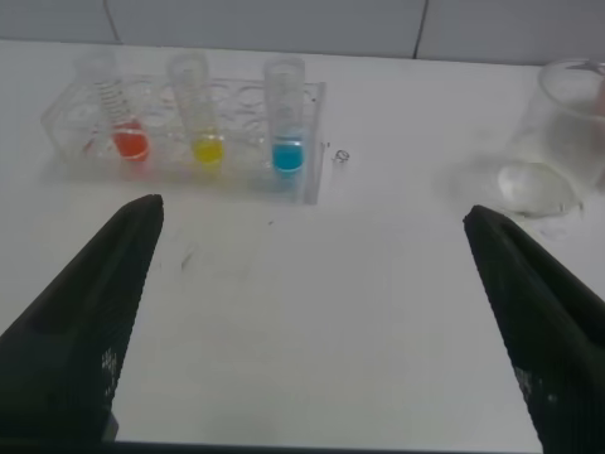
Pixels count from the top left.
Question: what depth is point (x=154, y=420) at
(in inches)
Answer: I'd say 10.2 in.

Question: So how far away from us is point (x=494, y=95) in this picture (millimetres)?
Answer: 478 mm or so.

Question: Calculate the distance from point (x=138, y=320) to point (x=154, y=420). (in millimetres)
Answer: They're about 76 mm apart.

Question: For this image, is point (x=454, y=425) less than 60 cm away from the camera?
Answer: yep

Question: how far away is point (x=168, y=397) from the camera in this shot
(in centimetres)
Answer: It's 26.8 cm away.

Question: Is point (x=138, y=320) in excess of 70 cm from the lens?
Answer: nope

